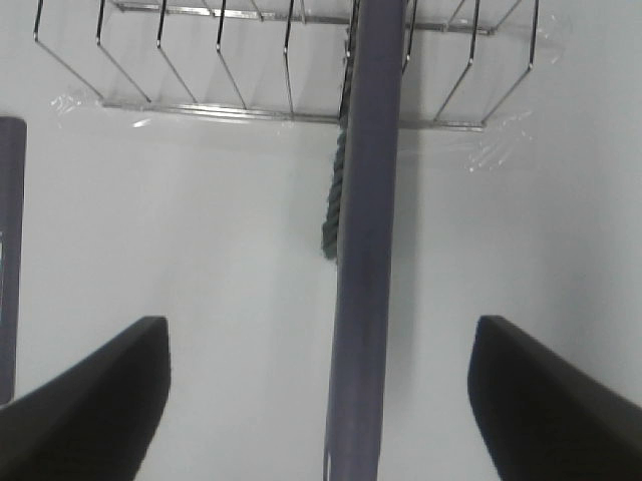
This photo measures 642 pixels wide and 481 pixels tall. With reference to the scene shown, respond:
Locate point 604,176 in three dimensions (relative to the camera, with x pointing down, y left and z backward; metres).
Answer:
(-0.034, -0.210, -0.376)

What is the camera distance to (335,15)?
1.274ft

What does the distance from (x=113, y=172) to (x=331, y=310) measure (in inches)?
7.69

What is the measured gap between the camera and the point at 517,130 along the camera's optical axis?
380 mm

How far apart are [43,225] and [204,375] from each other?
0.17m

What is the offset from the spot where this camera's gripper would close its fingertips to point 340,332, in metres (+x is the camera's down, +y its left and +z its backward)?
(0.024, -0.010, -0.135)

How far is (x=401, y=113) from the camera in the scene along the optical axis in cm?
38.2

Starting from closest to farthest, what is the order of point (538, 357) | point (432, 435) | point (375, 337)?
point (538, 357)
point (375, 337)
point (432, 435)

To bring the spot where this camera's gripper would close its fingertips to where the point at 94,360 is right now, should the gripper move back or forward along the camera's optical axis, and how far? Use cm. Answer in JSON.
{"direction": "back", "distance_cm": 2.8}

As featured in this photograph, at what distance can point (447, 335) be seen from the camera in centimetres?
37.1

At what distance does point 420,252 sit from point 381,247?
0.405 feet

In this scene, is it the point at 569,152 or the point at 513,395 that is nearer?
the point at 513,395

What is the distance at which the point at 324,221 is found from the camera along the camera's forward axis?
38.0cm

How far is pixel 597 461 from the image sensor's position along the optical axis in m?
0.07

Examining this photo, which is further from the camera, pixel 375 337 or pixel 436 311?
pixel 436 311

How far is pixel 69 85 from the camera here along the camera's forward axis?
38.9 cm

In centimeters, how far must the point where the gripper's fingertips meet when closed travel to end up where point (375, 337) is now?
13.6

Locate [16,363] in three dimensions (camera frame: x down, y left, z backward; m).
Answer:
(0.104, 0.227, -0.377)

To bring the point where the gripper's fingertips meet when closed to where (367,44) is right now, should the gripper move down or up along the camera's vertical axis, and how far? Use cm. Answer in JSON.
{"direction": "up", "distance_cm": 13.2}

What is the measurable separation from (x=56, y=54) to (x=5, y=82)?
4.5 cm

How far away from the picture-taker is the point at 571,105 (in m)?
0.38

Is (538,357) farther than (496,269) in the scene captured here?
No

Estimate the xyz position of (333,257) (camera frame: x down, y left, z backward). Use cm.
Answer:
(2.6, -0.9, -37.7)

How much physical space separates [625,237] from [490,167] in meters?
0.11

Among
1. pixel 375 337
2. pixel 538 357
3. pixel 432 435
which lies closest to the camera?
pixel 538 357

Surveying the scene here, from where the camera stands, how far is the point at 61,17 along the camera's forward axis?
39.2cm

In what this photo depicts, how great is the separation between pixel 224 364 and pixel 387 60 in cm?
24.2
